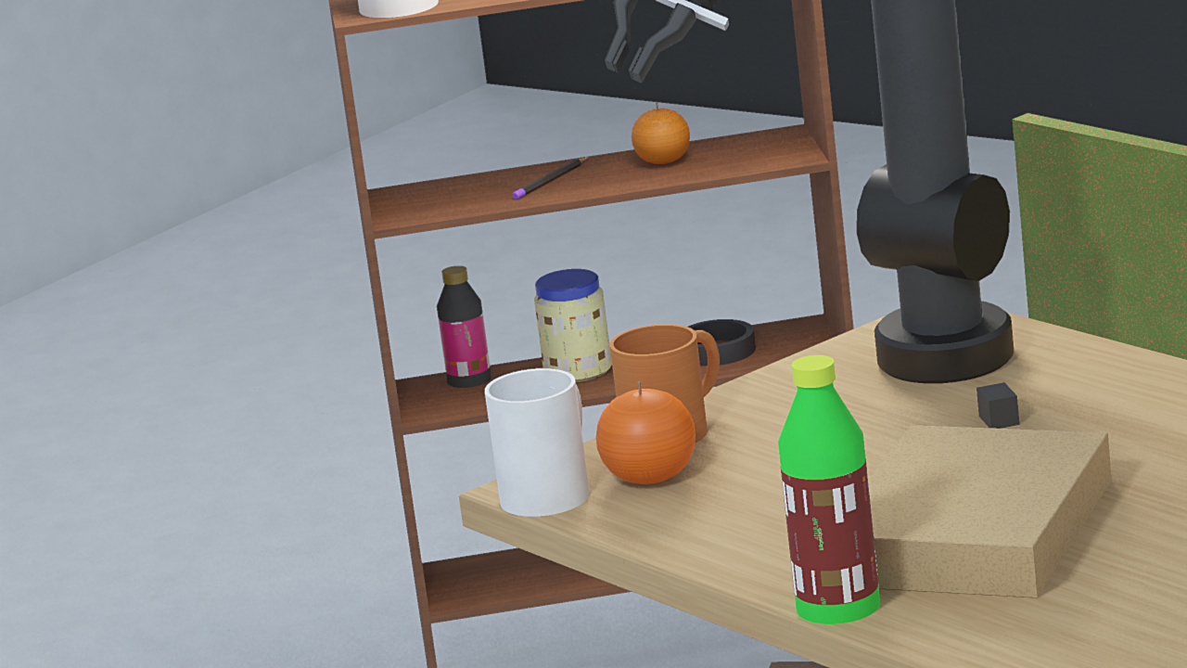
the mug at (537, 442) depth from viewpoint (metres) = 2.84
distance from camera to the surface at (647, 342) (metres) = 3.00
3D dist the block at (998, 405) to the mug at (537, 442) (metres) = 0.38
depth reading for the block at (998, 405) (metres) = 2.91
